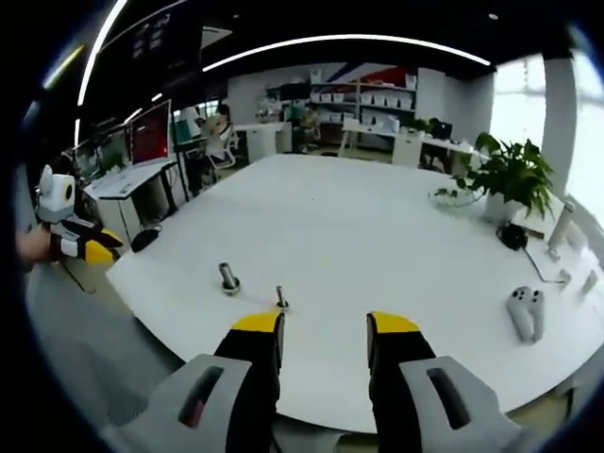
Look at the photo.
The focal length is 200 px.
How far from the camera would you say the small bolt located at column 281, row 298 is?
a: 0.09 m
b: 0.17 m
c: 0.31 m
c
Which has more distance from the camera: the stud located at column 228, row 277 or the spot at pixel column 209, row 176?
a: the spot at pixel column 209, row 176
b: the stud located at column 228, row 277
a
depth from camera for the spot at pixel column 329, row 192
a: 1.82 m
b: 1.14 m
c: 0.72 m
c
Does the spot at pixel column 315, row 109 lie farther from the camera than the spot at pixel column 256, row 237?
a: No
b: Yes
b
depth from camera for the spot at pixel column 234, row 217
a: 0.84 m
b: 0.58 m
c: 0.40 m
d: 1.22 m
b
